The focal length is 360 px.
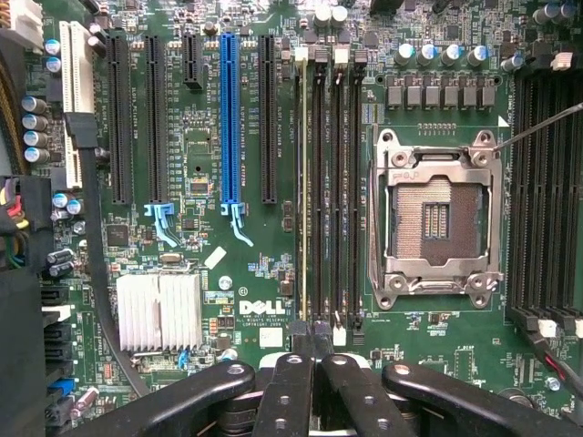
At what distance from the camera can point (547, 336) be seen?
0.637ft

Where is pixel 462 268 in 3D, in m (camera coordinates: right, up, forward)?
(0.098, -0.026, 0.204)

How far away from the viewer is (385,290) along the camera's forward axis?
20.5cm

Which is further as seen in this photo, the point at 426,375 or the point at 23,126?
the point at 23,126

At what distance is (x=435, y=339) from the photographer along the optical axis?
213 millimetres

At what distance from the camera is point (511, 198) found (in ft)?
0.68

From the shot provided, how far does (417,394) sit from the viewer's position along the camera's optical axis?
94 millimetres

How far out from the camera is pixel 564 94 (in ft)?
0.66

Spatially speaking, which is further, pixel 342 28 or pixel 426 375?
pixel 342 28

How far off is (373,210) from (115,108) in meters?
0.15

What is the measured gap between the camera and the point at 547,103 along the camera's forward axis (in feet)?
0.66

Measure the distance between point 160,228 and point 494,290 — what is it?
19.4 cm

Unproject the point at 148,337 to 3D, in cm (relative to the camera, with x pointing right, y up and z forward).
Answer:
(-8.0, -6.4, 20.0)

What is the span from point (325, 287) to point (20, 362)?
0.515 feet

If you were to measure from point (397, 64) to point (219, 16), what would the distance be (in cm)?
10.3

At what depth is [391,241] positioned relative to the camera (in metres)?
0.20
